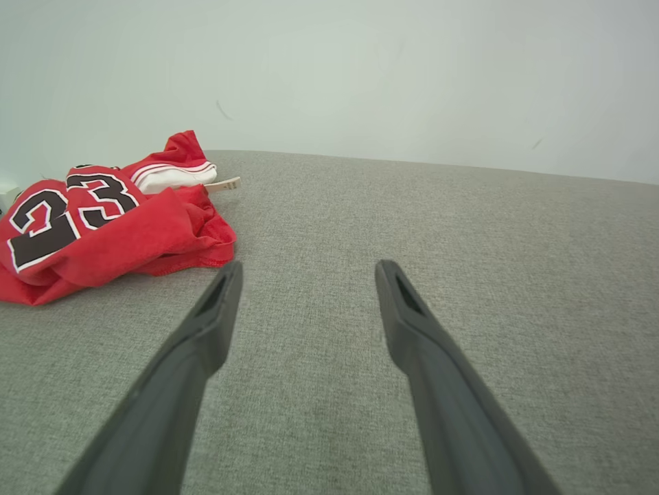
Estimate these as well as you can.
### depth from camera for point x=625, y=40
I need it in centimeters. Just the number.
49.7

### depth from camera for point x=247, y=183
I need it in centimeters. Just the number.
35.8

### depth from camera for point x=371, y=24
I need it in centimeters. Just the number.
50.7

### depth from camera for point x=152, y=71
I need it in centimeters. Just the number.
56.0

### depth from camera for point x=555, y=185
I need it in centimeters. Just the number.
38.9

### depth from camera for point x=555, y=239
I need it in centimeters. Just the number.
28.5

